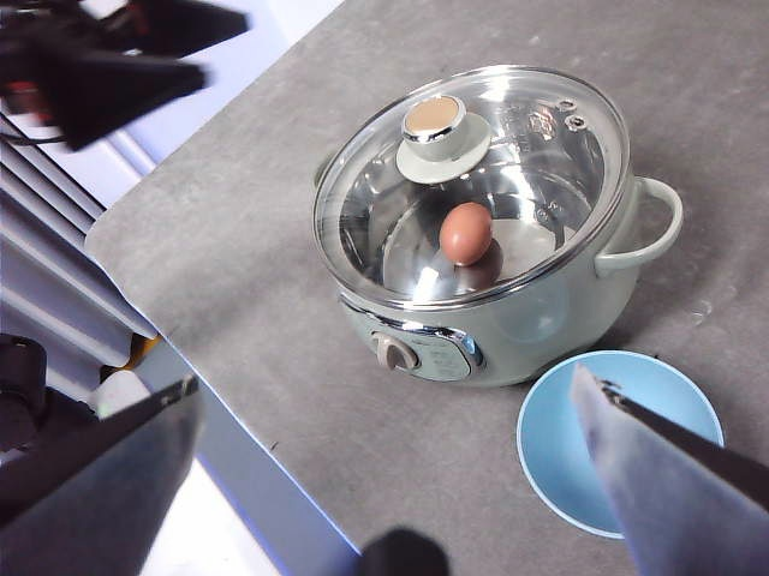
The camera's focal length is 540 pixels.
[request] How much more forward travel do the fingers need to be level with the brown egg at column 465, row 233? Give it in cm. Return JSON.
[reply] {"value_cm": 29.9}
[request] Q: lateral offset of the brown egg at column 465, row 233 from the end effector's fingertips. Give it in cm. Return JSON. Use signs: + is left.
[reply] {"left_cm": -5.7}
